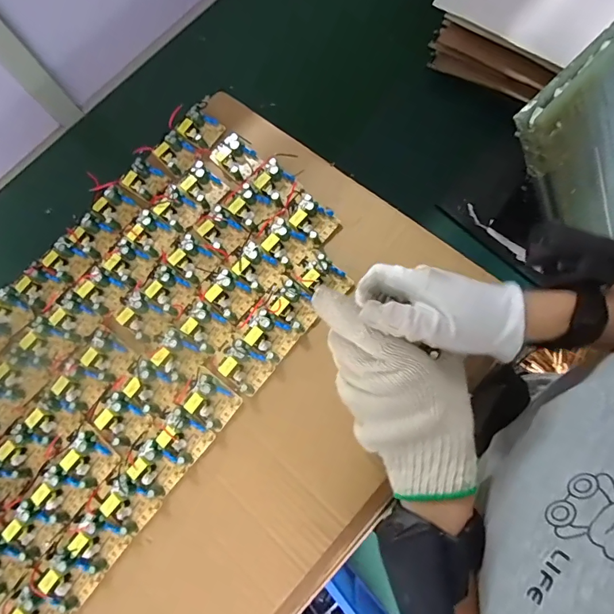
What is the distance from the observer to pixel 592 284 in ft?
0.934

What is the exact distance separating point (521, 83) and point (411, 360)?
519mm

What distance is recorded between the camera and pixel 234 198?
0.412 m

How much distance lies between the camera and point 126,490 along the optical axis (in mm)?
344

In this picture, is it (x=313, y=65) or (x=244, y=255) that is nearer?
(x=244, y=255)

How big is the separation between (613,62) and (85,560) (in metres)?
0.678

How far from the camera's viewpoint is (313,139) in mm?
744

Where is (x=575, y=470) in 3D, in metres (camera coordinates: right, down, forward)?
(0.158, 0.097, 0.248)

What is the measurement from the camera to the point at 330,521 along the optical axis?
1.108ft

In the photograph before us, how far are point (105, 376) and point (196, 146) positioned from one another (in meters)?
0.248

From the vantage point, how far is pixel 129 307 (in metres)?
0.383

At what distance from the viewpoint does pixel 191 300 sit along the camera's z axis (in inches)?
15.55

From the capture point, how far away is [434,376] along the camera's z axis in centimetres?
28.0

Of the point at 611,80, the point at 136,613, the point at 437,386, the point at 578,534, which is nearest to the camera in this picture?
the point at 578,534

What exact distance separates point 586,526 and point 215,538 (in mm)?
270

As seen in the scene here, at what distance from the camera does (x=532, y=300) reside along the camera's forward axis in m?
0.308

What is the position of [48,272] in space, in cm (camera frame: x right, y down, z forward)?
(-25.4, -3.4, 41.1)

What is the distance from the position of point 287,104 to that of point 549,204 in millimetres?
451

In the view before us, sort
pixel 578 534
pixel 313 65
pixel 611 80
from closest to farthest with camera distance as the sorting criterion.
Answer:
pixel 578 534 → pixel 611 80 → pixel 313 65

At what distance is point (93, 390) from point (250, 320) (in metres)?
0.157

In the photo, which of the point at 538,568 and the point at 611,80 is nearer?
the point at 538,568

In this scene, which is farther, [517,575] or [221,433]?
[221,433]

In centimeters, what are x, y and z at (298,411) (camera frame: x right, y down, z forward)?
(-0.7, 9.1, 36.5)
